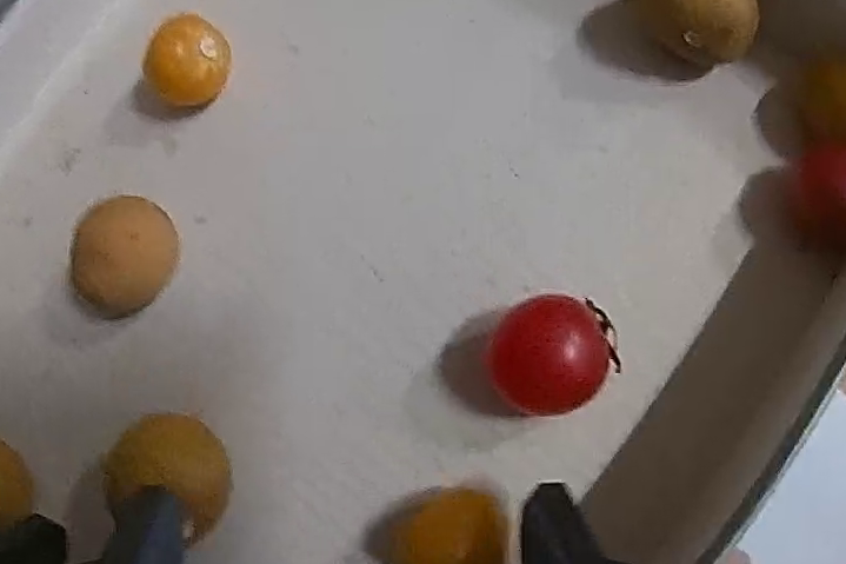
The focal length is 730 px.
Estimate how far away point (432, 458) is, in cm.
14.4
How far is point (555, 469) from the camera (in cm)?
13.7
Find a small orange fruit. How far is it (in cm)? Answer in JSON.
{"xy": [186, 59], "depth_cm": 16.2}
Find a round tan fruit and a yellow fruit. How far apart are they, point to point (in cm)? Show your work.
Round tan fruit: at (127, 245), depth ≈ 15.0 cm
Yellow fruit: at (173, 452), depth ≈ 13.6 cm
Offset in the image plane ≈ 4.4 cm
Depth offset = 15.0 − 13.6 = 1.4 cm
Distance = √(offset in the image plane² + depth offset²) = √(4.4² + 1.4²) = 4.6 cm
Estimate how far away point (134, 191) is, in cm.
17.9
